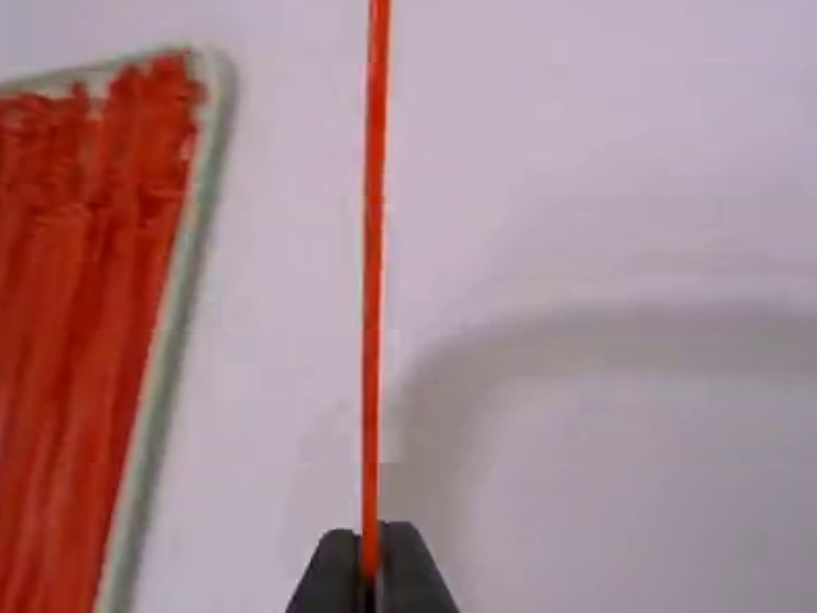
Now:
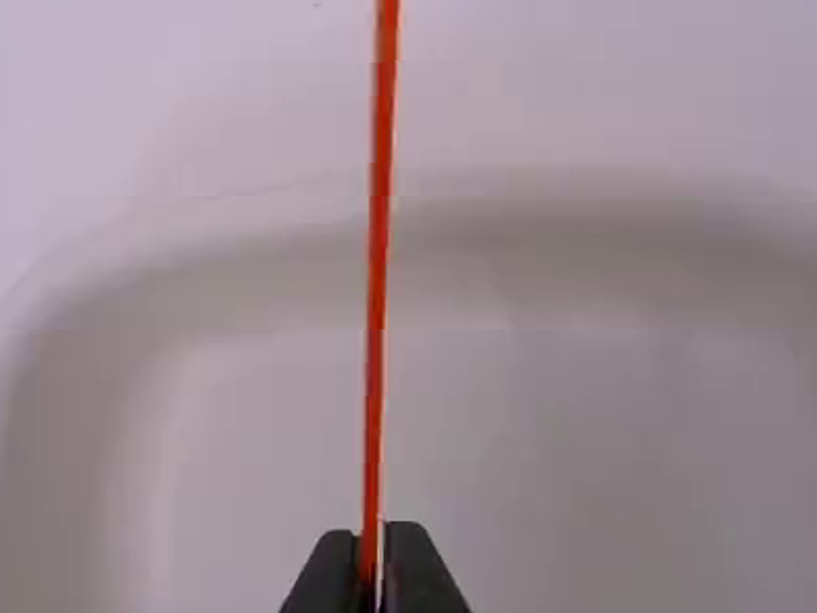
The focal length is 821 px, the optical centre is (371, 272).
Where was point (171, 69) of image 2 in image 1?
[527, 178]
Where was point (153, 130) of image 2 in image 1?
[510, 224]
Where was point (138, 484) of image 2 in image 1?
[486, 491]
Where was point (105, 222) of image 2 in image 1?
[470, 291]
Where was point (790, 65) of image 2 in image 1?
out of view
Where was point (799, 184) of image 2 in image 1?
out of view
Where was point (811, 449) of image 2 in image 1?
out of view
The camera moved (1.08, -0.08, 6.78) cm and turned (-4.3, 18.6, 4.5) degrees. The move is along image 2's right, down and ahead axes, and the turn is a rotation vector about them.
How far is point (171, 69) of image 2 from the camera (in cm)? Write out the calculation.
Same point in image 1: (527, 178)
Lens distortion: small
With the camera's turn undone = (527, 178) rotated by (4.3, -18.6, -4.5) degrees = (248, 114)
Parallax in x = 248 - 171 = 77 px
Pixels from centre = 248 - 371 = -123 px
Depth = (focal length * move right - pixels from centre * move ahead) / parallax = (821 * 1.08 - (-123) * 6.78) / 77 = (886.68 - (-833.94)) / 77 = 1720.62 / 77 = 22.3 cm
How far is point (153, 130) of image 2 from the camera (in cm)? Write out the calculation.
Same point in image 1: (510, 224)
Lens distortion: small
With the camera's turn undone = (510, 224) rotated by (4.3, -18.6, -4.5) degrees = (235, 161)
Parallax in x = 235 - 153 = 82 px
Pixels from centre = 235 - 371 = -136 px
Depth = (focal length * move right - pixels from centre * move ahead) / parallax = (821 * 1.08 - (-136) * 6.78) / 82 = (886.68 - (-922.08)) / 82 = 1808.76 / 82 = 22.1 cm
